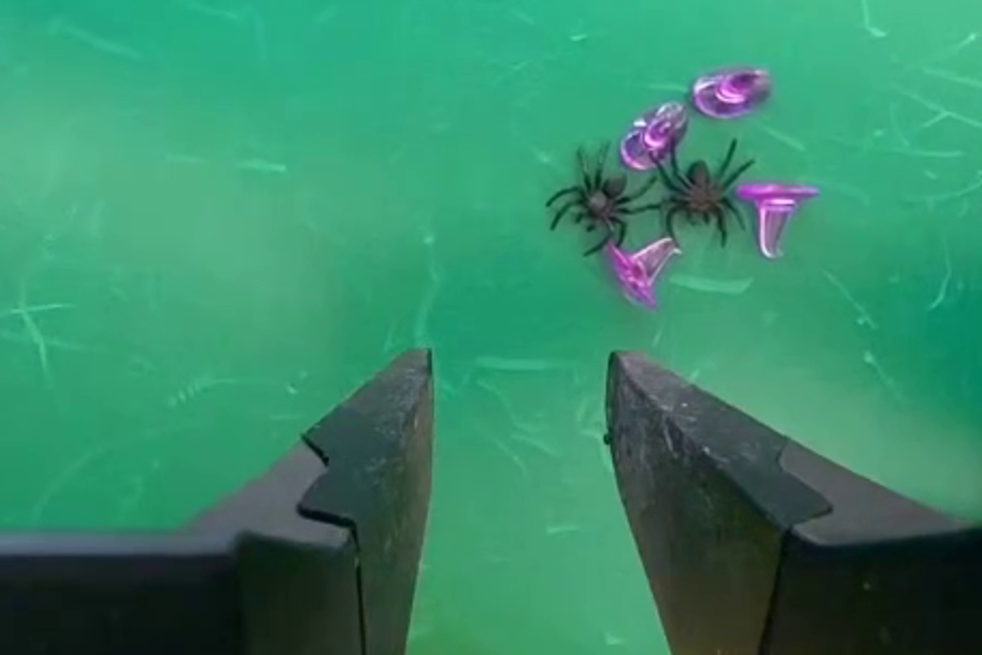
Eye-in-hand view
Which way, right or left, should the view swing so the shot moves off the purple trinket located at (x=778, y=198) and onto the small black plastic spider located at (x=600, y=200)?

Left

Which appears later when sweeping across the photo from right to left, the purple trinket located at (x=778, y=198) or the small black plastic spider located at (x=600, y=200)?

The small black plastic spider

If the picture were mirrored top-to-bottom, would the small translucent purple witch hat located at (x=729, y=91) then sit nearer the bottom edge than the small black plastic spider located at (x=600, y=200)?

Yes

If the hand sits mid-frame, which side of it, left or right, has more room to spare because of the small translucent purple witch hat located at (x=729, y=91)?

Left

